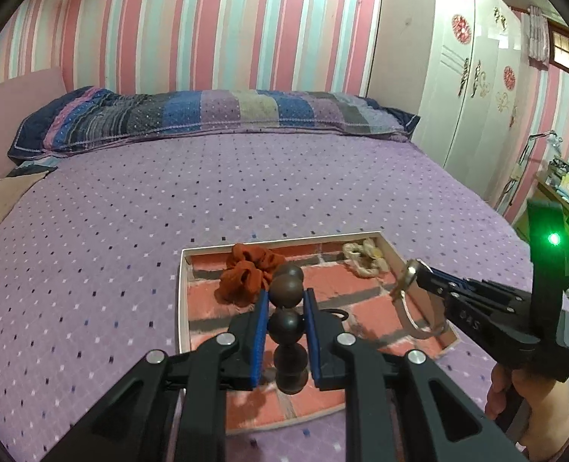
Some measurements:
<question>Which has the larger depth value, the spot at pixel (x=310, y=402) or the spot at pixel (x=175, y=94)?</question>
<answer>the spot at pixel (x=175, y=94)</answer>
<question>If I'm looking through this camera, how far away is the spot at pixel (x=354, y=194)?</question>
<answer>55.3 cm</answer>
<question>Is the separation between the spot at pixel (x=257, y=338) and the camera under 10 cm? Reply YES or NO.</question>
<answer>YES</answer>
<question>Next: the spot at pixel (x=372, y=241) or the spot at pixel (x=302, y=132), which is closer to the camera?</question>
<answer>the spot at pixel (x=372, y=241)</answer>
